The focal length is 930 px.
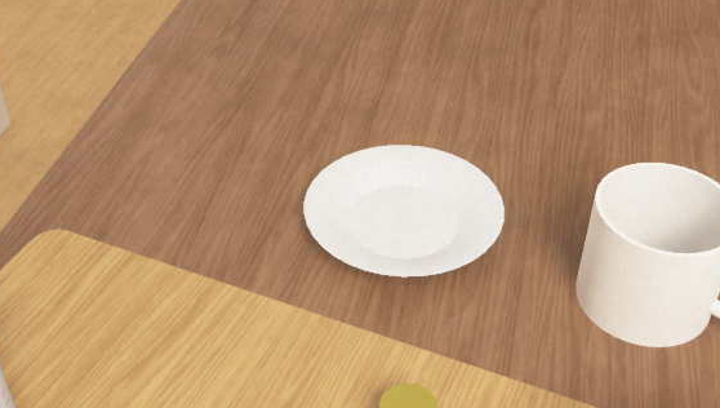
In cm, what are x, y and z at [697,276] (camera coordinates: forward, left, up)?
(54.1, -19.8, -4.3)

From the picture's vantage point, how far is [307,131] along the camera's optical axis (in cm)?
75.2

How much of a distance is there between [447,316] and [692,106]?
1.078 feet

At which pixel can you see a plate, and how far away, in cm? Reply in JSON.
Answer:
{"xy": [404, 211], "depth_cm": 67.1}

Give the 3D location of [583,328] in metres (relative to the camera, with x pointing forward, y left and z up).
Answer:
(0.592, -0.143, -0.080)

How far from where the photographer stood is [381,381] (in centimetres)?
55.9

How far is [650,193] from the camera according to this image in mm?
608

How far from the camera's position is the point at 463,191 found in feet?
2.224

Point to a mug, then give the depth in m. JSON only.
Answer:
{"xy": [657, 280], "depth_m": 0.544}

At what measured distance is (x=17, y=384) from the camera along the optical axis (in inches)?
21.91

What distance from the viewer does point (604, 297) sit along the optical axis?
0.577m

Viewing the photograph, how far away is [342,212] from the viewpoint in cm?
66.6

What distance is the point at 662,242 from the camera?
63.1cm
